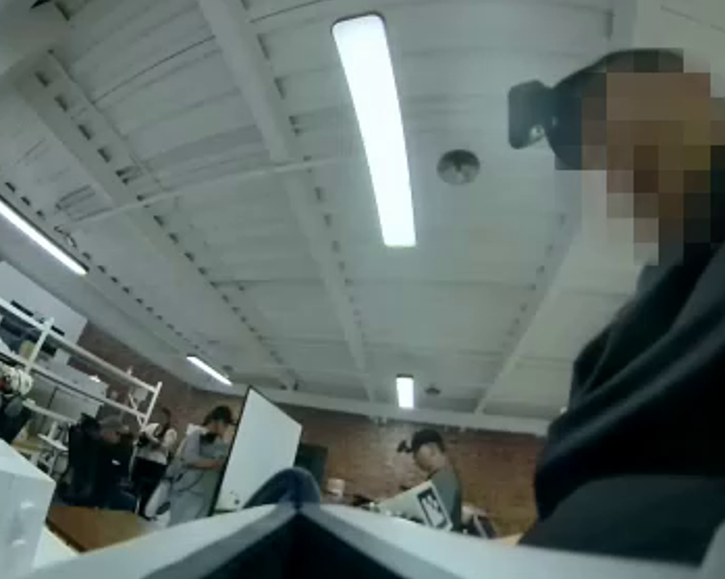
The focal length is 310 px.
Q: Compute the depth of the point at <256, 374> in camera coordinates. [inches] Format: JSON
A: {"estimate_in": 179.6}
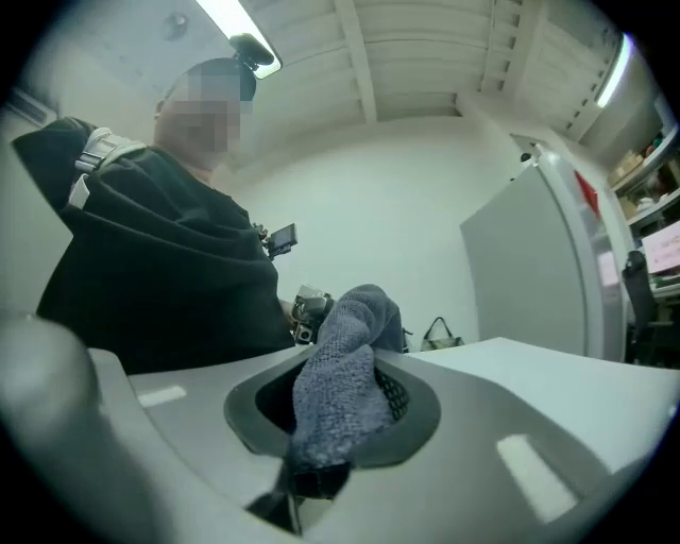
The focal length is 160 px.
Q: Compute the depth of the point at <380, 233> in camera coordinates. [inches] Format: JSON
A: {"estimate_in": 37.5}
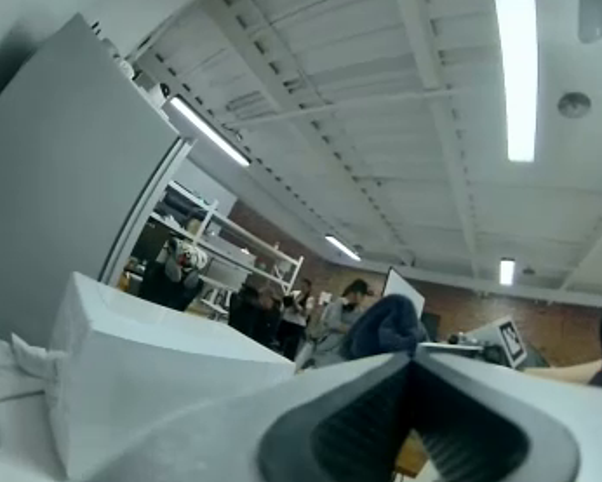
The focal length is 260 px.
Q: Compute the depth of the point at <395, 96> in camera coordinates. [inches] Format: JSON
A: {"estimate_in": 62.4}
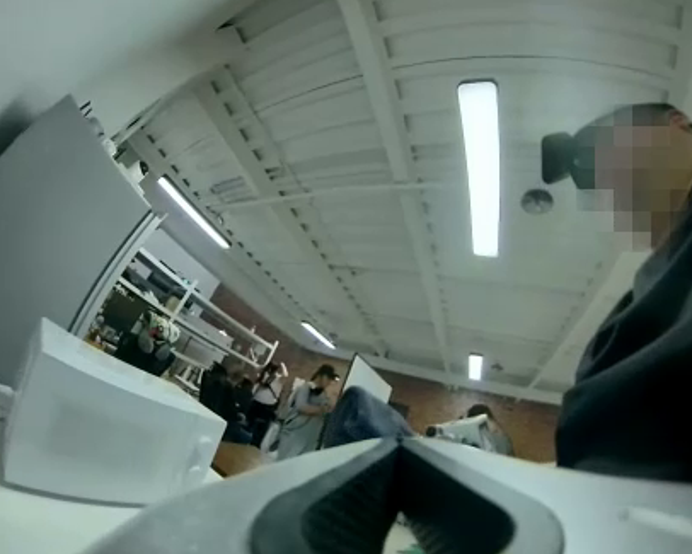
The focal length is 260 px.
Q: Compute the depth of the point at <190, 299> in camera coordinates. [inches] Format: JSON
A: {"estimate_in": 135.5}
